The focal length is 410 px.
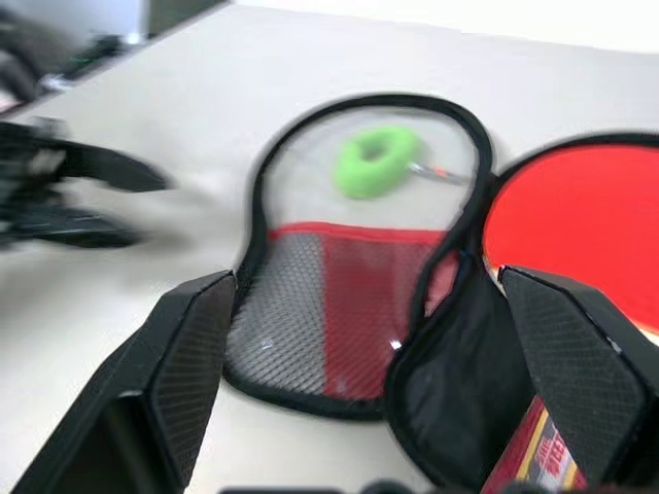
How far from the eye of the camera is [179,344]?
6.9 cm

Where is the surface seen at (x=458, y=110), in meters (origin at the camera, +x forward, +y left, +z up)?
(0.345, -0.115, 0.116)

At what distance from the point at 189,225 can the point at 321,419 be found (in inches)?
7.07

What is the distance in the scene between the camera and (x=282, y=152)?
1.160 ft

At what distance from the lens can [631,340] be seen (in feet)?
0.216

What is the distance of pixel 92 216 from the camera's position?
9.53 inches

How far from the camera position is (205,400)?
0.266 ft

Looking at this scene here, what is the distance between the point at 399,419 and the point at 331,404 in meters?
0.036

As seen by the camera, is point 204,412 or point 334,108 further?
point 334,108

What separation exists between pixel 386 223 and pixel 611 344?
0.722 ft

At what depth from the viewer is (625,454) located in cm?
6.2

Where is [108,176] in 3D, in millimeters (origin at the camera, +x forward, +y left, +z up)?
(260, 139, 45)

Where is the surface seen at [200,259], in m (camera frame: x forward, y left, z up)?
(0.288, 0.088, -0.009)

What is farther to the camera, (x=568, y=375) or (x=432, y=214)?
(x=432, y=214)

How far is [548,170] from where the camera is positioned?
10.56 inches

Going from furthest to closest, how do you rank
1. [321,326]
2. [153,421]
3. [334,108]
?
1. [334,108]
2. [321,326]
3. [153,421]

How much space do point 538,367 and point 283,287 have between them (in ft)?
0.605

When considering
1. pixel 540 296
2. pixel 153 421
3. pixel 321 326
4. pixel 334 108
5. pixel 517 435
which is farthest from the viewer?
pixel 334 108

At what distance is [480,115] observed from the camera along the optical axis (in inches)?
13.64

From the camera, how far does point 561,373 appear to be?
0.257 feet

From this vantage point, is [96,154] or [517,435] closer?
[517,435]

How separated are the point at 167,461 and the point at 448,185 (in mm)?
273

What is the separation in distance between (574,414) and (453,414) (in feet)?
0.421
